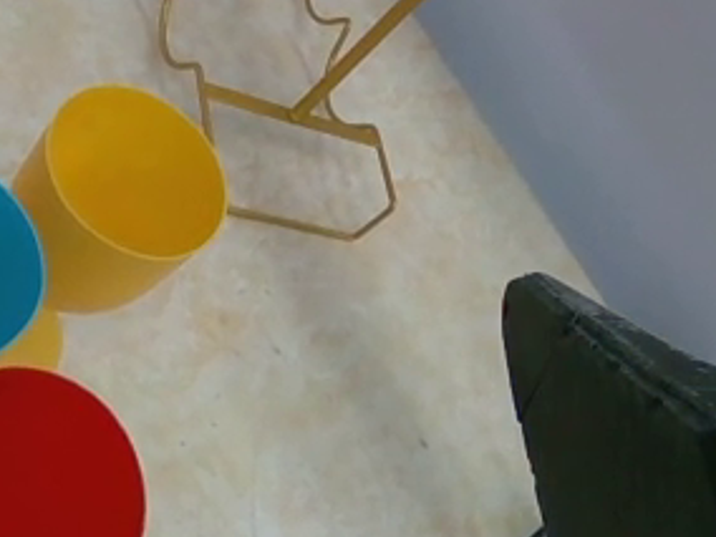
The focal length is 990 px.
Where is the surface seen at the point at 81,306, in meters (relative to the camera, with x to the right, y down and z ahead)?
(-0.117, 0.016, 0.410)

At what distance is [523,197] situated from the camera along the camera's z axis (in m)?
0.877

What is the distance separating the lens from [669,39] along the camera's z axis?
0.842 metres

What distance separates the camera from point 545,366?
135mm

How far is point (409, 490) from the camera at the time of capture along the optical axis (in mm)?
635

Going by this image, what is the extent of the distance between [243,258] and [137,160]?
0.207m

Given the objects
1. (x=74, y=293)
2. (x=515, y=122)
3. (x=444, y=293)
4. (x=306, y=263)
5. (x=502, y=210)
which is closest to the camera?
(x=74, y=293)

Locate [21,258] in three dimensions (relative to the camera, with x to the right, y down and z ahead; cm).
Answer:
(-12.2, -0.3, 34.7)

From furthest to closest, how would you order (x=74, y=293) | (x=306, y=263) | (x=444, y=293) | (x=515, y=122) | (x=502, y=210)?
(x=515, y=122)
(x=502, y=210)
(x=444, y=293)
(x=306, y=263)
(x=74, y=293)

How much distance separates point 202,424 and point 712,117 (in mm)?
514

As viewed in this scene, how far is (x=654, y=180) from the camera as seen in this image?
884 millimetres

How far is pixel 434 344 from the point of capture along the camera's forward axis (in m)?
0.715

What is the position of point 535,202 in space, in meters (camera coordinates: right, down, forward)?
(0.151, -0.059, 0.885)

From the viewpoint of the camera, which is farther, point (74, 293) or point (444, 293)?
point (444, 293)

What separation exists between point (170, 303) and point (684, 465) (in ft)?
1.648

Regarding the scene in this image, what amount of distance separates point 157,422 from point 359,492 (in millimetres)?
138

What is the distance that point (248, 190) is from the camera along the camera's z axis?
667 mm

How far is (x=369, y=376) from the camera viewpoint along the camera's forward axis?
25.96 inches

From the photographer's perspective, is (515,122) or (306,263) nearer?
(306,263)

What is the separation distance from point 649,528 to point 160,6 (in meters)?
0.652

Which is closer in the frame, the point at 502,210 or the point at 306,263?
the point at 306,263

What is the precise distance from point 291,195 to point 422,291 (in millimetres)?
121

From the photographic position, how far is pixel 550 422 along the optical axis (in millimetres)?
135
